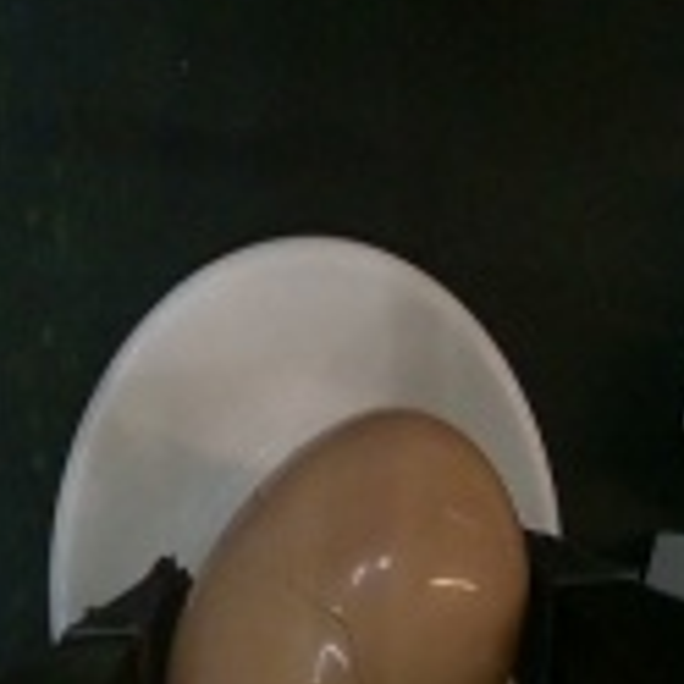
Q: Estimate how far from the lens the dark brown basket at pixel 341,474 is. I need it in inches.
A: no dark brown basket in this image
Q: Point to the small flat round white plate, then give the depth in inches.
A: 195,427, 6.8 inches
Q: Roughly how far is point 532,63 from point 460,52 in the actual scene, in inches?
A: ~0.7 inches
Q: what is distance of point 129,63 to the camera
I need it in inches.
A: ~7.3 inches
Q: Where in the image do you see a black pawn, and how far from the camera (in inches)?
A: not in this picture
